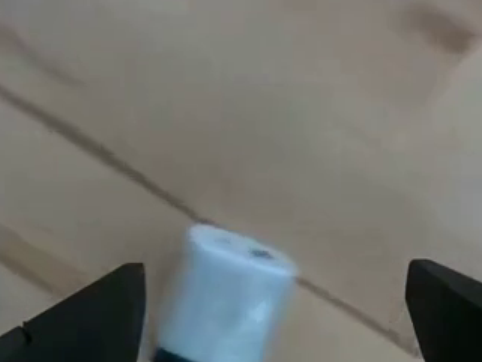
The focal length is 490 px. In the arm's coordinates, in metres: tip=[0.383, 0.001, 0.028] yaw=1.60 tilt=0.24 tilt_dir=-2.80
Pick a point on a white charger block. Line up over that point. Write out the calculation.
White charger block: pixel (236, 275)
Going straight down, the gripper lands at: (289, 272)
Gap right in the picture ≈ -0.013 m
Gap up in the picture ≈ -0.001 m
Picture right, in the arm's axes = (cos(yaw), sin(yaw)) = (cos(1.60), sin(1.60)) = (-0.029, 1.000)
Picture up, in the arm's axes = (-sin(yaw), cos(yaw)) = (-1.000, -0.029)
Move = gap right × picture right + gap up × picture up = -0.013 × (-0.029, 1.000) + (-0.001) × (-1.000, -0.029) = (0.001, -0.013) m
Target = tip + move = (0.383, 0.001) + (0.001, -0.013) = (0.384, -0.012) m
Distance to move = √(0.001² + (-0.013)²) = 0.013 m
Lined up already (within 0.02 m)? 0.013 < 0.02, so yes
